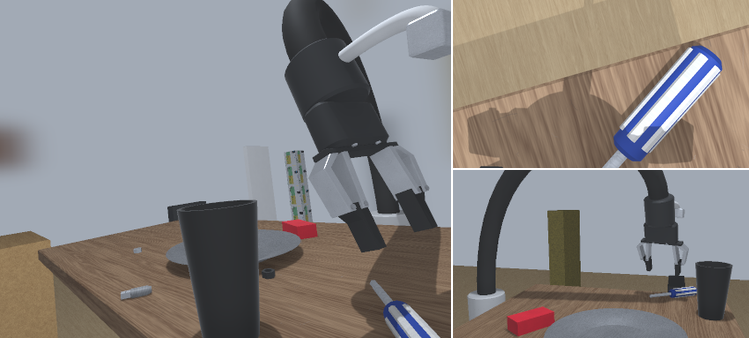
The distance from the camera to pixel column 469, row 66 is 1.155 m.
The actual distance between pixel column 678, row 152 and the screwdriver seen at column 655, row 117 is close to 0.040 m.
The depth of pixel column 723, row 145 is 0.202 m.
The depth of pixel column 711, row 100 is 0.201 m.
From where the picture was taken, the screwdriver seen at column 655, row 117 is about 0.180 m away.
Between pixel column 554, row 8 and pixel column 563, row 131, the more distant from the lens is pixel column 554, row 8.
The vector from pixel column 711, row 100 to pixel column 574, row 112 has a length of 0.088 m.
